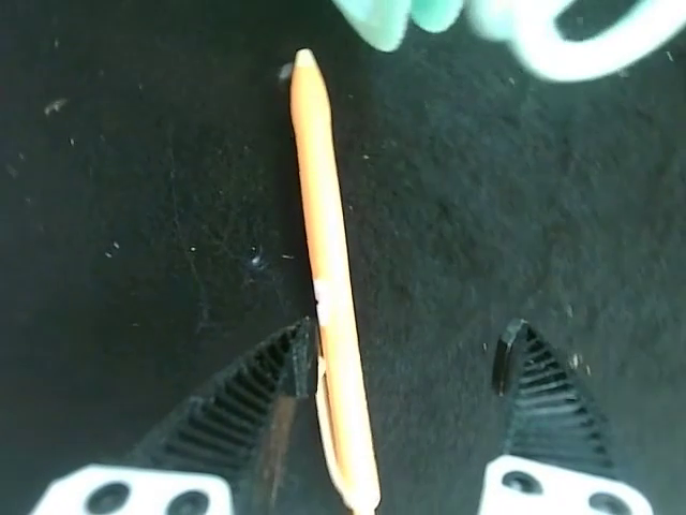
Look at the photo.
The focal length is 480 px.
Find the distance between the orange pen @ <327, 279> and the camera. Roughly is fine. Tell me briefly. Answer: Close to 14cm.
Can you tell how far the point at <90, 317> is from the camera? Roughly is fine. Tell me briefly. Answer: 15cm, roughly.
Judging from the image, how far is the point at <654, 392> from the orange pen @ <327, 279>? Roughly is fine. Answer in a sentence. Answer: The distance is about 12cm.
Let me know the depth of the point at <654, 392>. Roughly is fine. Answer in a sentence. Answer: The camera is 16cm from the point at <654, 392>.
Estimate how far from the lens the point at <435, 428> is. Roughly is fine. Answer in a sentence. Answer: It's about 16cm away.
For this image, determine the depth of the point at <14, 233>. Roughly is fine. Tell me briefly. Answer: 15cm or so.
